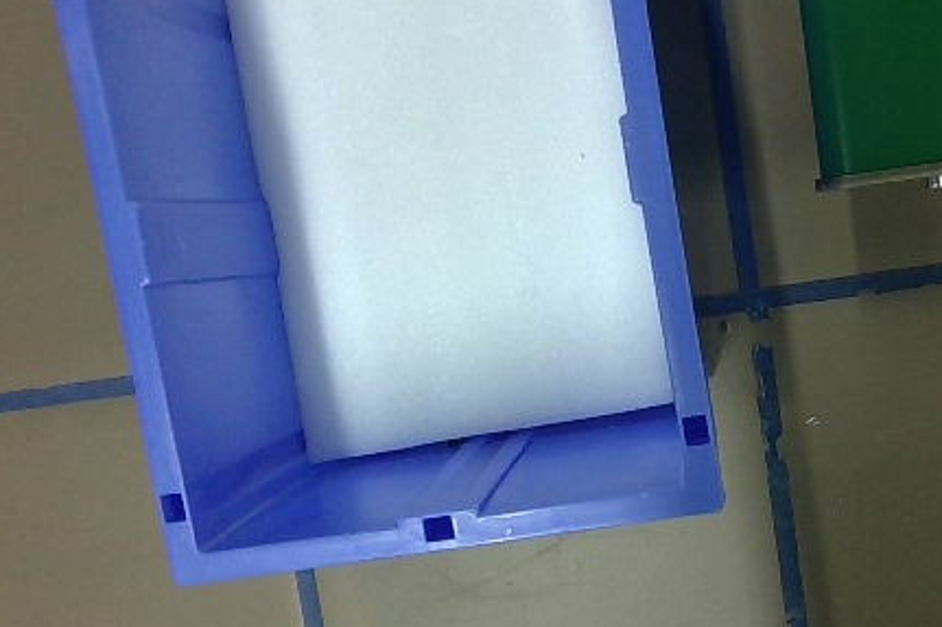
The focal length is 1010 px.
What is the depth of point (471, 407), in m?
0.46
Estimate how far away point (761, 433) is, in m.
0.48
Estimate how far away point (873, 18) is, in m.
0.39
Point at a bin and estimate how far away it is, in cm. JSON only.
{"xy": [114, 234], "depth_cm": 35.9}
